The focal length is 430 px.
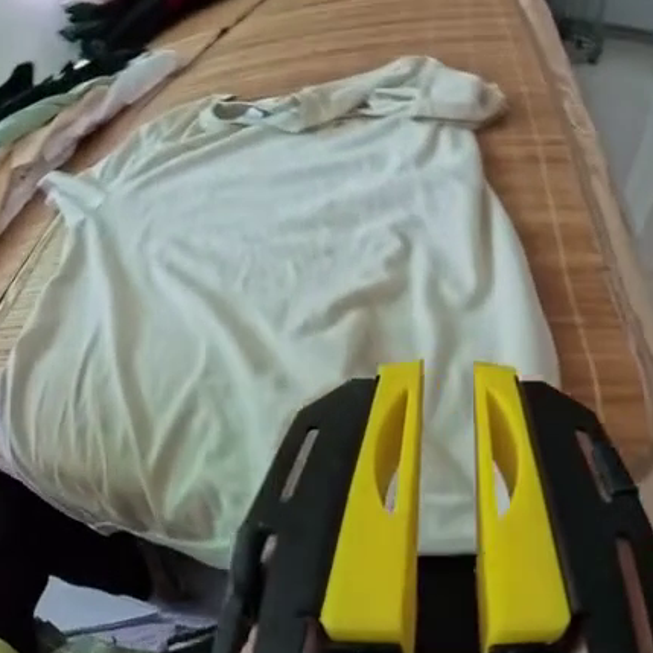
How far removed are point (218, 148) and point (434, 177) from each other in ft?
1.034

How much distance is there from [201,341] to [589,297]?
0.300 meters

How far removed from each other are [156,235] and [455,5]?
726 mm

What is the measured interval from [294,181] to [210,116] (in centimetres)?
25.8

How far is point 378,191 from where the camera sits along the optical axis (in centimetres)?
40.4

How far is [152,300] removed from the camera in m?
0.406

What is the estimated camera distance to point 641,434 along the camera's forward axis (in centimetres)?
19.5

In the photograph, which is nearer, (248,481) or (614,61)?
(248,481)

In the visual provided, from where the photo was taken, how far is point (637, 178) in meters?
0.994

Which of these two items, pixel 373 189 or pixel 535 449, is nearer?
pixel 535 449

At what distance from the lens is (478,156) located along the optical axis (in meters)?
0.396

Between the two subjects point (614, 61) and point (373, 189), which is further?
point (614, 61)

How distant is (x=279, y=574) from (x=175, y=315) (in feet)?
1.111

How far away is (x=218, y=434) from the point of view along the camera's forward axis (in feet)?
0.928

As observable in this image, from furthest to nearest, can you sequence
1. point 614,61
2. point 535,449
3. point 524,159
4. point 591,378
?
1. point 614,61
2. point 524,159
3. point 591,378
4. point 535,449

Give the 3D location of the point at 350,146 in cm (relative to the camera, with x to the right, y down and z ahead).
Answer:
(1.9, -20.0, 46.4)

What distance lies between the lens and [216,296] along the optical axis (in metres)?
0.380

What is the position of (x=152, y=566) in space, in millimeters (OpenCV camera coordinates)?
(-362, 437, 728)

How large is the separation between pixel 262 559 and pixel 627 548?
0.217 feet

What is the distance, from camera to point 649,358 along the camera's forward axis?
22.2cm

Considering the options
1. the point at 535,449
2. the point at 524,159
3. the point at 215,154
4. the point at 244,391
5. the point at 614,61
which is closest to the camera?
the point at 535,449

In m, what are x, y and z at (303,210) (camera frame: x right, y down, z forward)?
(-0.025, -0.113, 0.421)

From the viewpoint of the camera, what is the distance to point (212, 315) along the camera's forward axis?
0.358 metres
